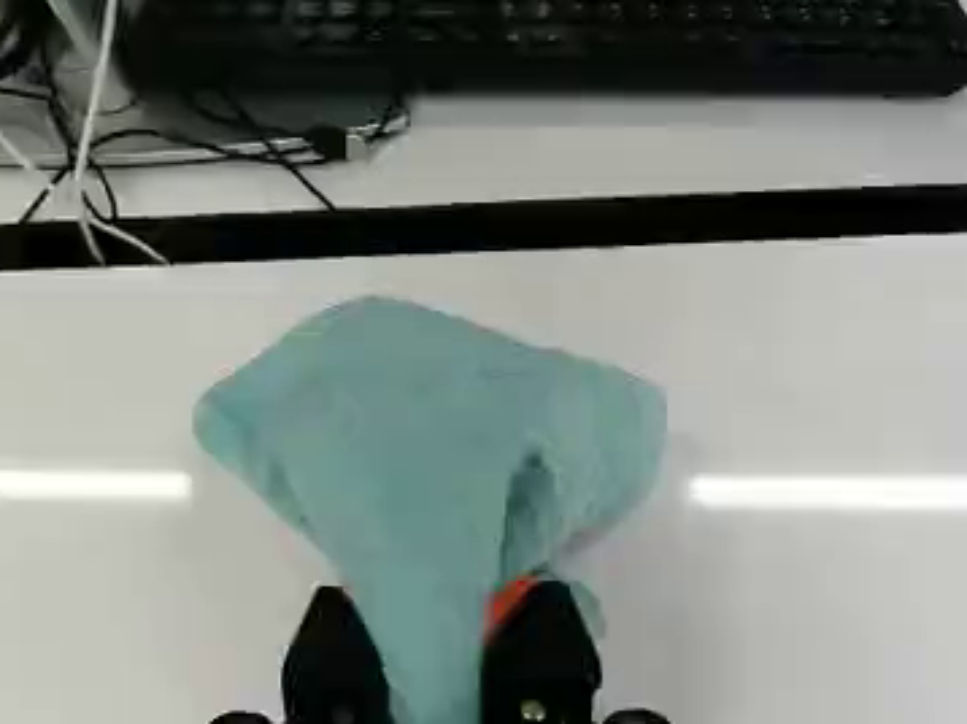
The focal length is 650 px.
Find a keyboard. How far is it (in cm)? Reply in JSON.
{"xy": [249, 9], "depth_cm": 34.2}
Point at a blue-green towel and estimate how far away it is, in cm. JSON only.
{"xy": [436, 449], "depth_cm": 15.4}
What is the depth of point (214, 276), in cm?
32.5
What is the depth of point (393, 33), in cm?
33.0
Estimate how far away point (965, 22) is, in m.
0.322
